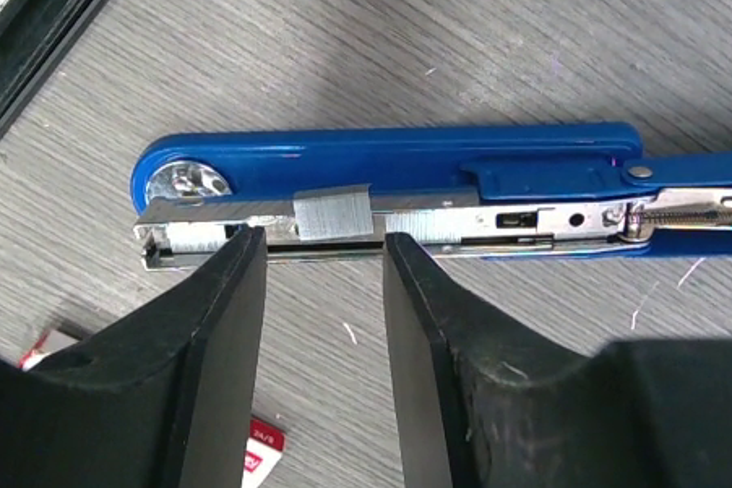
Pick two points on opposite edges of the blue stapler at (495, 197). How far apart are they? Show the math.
Real span ≈ 3.7 cm
Endpoints: (494, 128), (497, 259)
Apparent span = sqrt((497 - 494)^2 + (259 - 128)^2) = 131 px
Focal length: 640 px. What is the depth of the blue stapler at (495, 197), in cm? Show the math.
Distance from the camera = focal length * real span / apparent span = 640 * 3.7 / 131 = 18.1 cm
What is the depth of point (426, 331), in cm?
8.5
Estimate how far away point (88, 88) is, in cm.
19.5
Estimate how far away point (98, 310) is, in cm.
23.3
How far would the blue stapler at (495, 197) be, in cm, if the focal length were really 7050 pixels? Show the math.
Distance from the camera = focal length * real span / apparent span = 7050 * 3.7 / 131 = 199.1 cm
